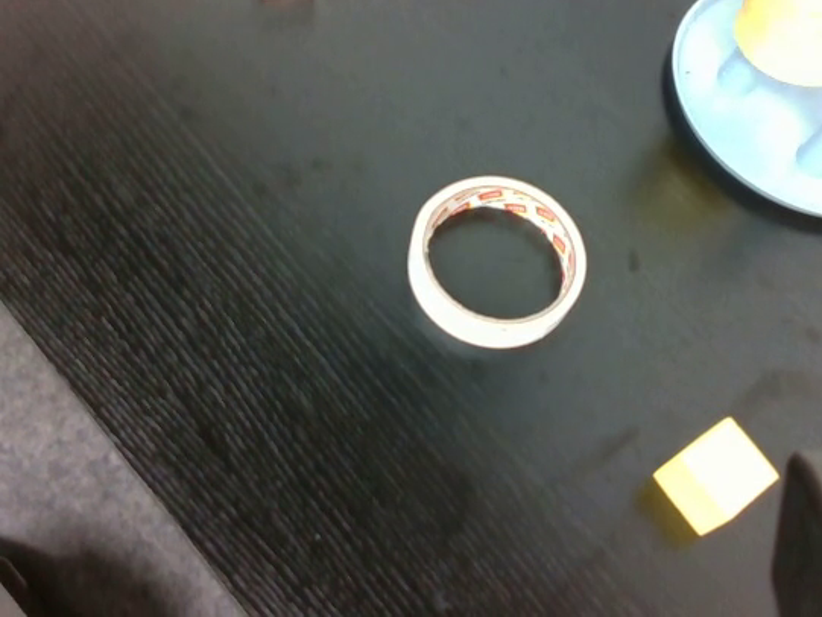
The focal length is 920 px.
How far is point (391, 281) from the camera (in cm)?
47.2
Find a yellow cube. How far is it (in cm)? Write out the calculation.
Position in the image: (713, 473)
Opposite edges: (678, 507), (755, 445)
Size in pixels = sqrt((755 - 678)^2 + (507 - 445)^2) = 99 px
Physical size ≈ 4.7 cm
Distance from the camera = focal length * physical size / size in pixels = 920 * 4.7 / 99 = 43.7 cm
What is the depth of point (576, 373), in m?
0.470
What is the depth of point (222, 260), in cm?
45.9
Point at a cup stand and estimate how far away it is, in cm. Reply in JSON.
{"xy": [790, 178], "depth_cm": 56.6}
